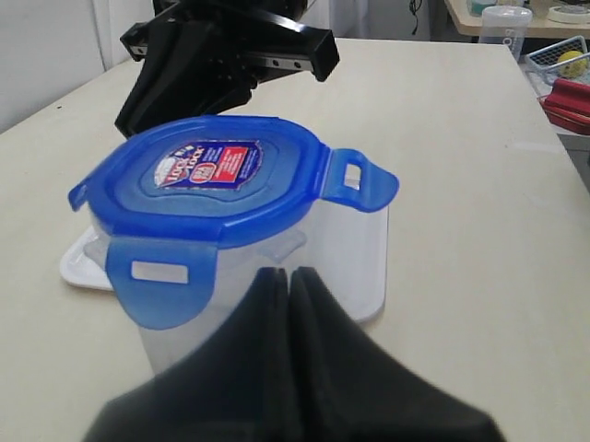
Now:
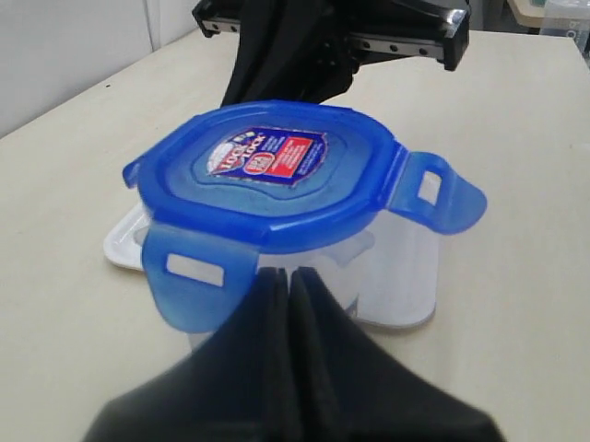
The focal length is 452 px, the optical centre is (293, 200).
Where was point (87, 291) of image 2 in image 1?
[44, 312]
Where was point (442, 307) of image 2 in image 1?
[390, 301]
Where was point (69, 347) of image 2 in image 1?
[29, 368]
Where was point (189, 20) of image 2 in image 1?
hidden
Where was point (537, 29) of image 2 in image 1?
[477, 38]
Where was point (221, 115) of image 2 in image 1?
[159, 133]
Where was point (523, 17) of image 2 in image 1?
[463, 27]
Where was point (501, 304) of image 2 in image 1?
[444, 294]
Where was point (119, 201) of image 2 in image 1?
[72, 224]
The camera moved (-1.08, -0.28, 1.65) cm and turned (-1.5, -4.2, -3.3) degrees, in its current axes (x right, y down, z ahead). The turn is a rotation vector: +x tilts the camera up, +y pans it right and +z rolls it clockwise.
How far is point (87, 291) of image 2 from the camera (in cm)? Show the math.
Match in image 1: (44, 312)
Lens distortion: small
Corrected for the turn = (44, 312) rotated by (1.5, 4.2, 3.3) degrees = (81, 283)
Parallax in y = 283 - 291 = -8 px, too small to triangulate
Depth by eye: about 33.8 cm
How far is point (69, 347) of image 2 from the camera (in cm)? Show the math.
Match in image 1: (29, 368)
Lens distortion: small
Corrected for the turn = (29, 368) rotated by (1.5, 4.2, 3.3) degrees = (65, 335)
Parallax in y = 335 - 347 = -12 px
Pixels from centre = 335 - 200 = 135 px
Depth = (focal length * move down - pixels from centre * move ahead) / parallax = (452 * (-0.28) - 135 * 1.65) / (-12) = (-126.56 - 222.75) / (-12) = -349.31 / (-12) = 29.1 cm
